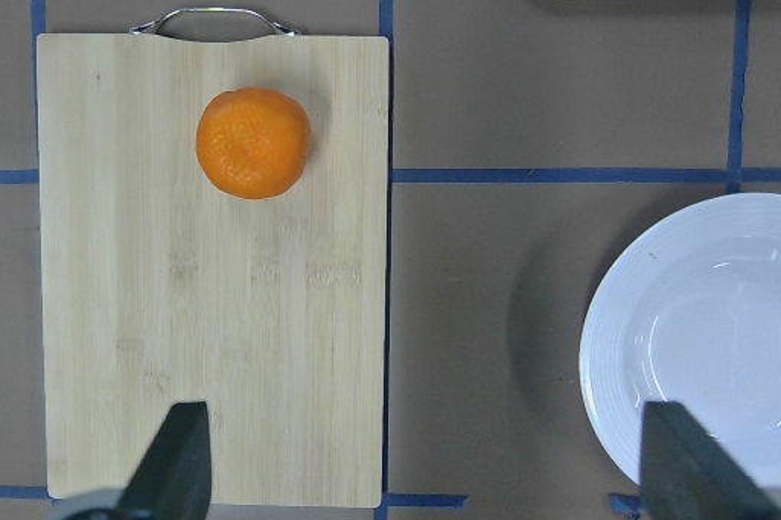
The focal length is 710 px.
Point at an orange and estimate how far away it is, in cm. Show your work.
Pixel: (253, 130)
Edges: (197, 142), (309, 142)
Span in pixels = 309 - 197 = 112 px
Real span ≈ 6.7 cm
Distance from the camera = focal length · real span / span in pixels = 710 · 6.7 / 112 = 42.5 cm
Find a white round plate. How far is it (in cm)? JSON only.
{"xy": [710, 315], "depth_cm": 48.9}
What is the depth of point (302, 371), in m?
0.497
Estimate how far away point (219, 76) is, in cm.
48.0
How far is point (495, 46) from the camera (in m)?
0.484
